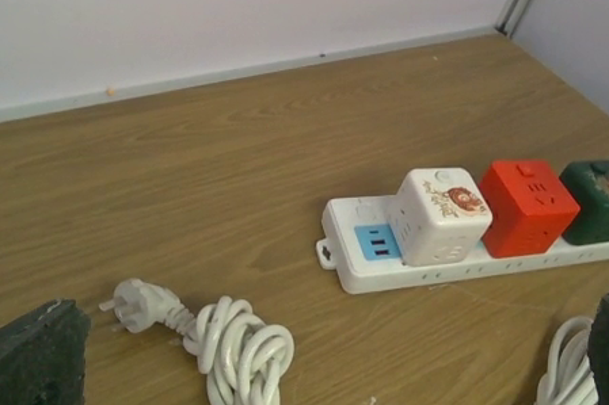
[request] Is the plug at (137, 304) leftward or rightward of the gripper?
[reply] Left.
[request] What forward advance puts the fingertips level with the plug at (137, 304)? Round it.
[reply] 19 centimeters.
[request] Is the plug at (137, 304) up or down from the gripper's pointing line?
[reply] Down.
